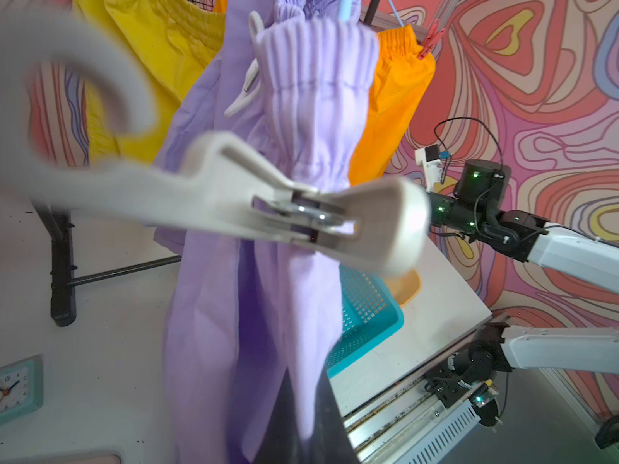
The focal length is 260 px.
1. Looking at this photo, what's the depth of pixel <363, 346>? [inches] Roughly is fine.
The camera is 19 in from pixel <363, 346>.
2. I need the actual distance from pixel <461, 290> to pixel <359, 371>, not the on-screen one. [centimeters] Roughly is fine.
I'd say 45 cm.
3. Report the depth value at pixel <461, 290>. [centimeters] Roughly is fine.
About 80 cm from the camera.
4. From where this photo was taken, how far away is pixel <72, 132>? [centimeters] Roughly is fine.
Somewhere near 60 cm.
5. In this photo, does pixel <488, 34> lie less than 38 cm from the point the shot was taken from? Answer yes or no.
no
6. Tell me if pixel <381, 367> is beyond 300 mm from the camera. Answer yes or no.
yes
